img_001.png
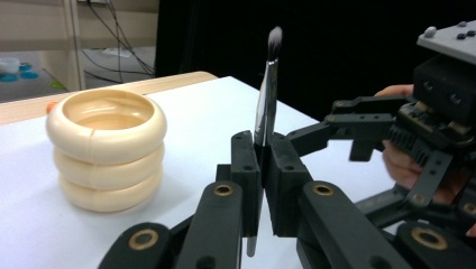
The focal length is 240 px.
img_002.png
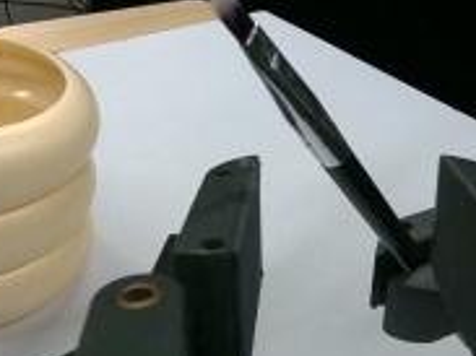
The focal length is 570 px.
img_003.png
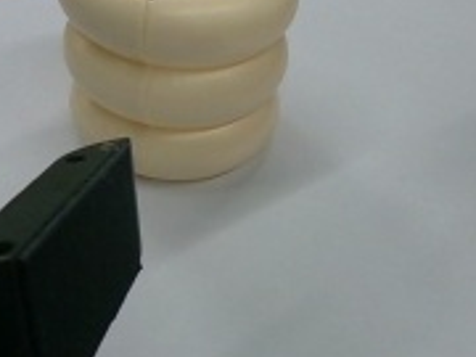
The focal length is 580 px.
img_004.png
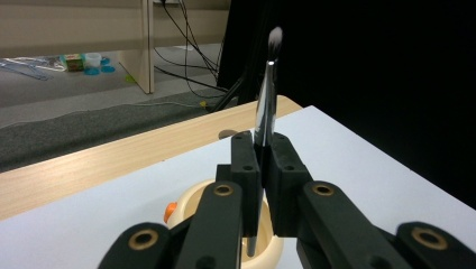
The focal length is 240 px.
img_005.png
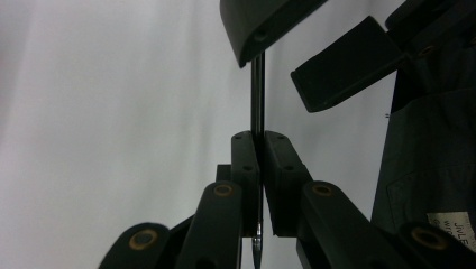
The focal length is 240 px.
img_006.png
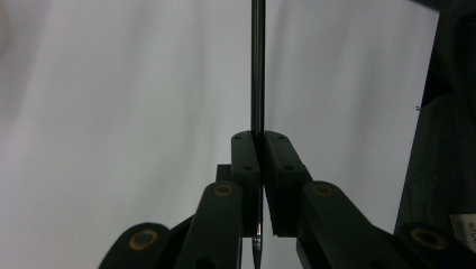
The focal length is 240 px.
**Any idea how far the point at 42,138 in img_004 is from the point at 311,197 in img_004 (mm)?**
About 1535 millimeters

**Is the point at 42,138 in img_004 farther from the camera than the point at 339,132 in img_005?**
Yes

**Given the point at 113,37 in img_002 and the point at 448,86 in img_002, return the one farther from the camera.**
The point at 448,86 in img_002

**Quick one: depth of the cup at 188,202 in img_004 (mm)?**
About 215 millimeters

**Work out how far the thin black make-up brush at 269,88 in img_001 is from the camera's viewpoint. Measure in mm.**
About 93 millimeters

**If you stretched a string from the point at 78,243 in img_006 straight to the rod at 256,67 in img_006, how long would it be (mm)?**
About 153 millimeters

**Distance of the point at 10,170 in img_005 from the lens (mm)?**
About 157 millimeters

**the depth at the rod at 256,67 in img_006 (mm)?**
About 86 millimeters

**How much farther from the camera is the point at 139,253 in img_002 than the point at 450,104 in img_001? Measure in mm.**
148 millimeters

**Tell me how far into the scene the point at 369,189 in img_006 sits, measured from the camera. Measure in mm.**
About 161 millimeters

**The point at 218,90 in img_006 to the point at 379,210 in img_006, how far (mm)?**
About 133 millimeters

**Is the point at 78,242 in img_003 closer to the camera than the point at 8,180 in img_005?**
Yes

